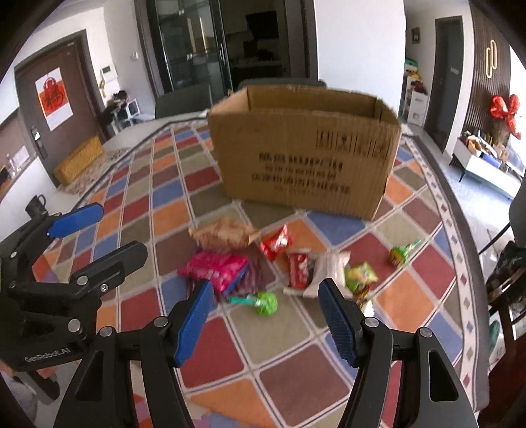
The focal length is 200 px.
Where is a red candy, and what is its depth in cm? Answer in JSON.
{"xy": [271, 247], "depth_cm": 23.5}
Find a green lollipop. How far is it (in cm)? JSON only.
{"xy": [265, 302], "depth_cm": 18.7}
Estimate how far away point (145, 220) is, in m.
0.317
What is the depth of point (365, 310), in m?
0.172
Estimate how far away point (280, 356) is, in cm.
16.9
